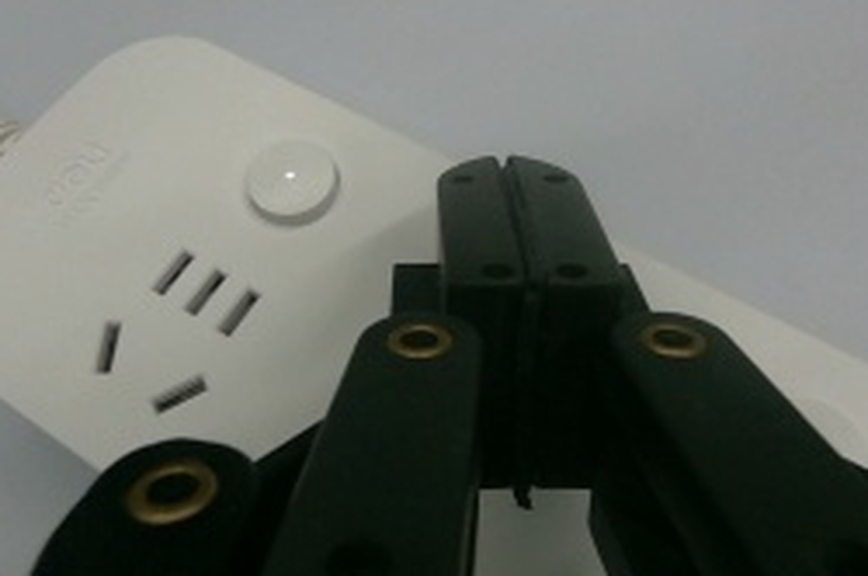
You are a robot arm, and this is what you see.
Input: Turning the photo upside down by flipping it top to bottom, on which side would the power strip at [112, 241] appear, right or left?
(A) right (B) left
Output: B
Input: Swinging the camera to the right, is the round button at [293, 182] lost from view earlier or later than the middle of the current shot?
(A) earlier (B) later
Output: A
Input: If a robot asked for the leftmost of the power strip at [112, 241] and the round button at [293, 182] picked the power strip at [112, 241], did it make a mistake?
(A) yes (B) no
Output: B
